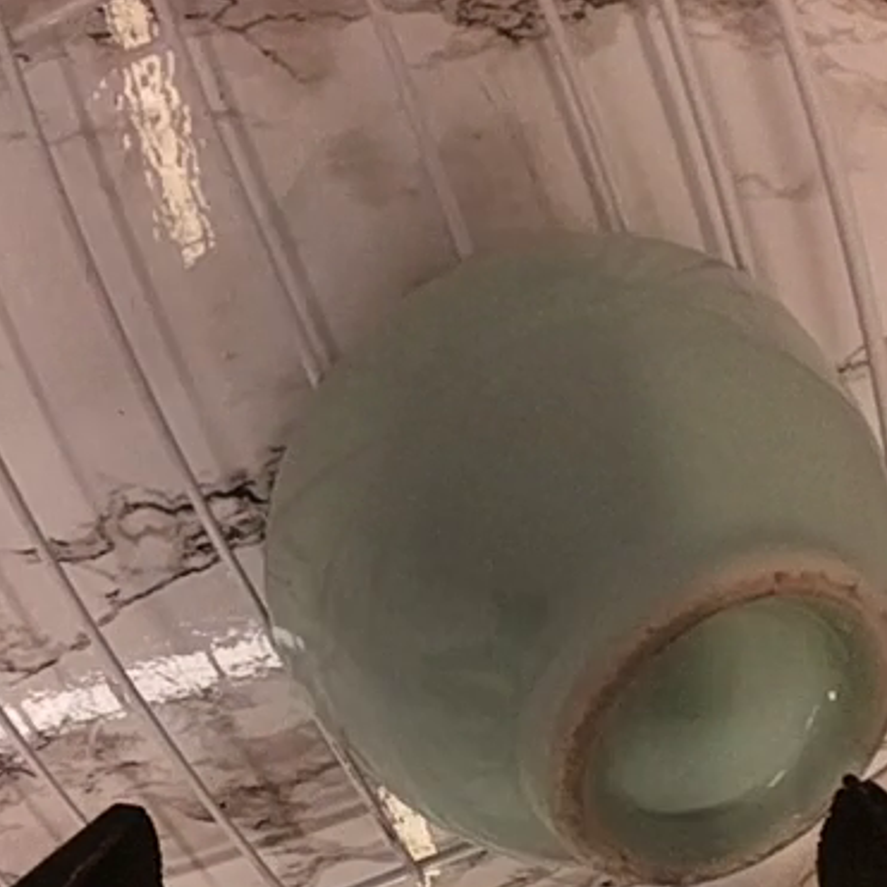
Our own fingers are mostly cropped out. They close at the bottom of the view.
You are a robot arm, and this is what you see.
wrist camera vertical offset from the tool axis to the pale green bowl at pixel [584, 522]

3.7 centimeters up.

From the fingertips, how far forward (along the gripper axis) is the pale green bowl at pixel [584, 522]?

2.1 centimeters.

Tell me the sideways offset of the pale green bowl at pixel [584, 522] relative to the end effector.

1.2 centimeters right.

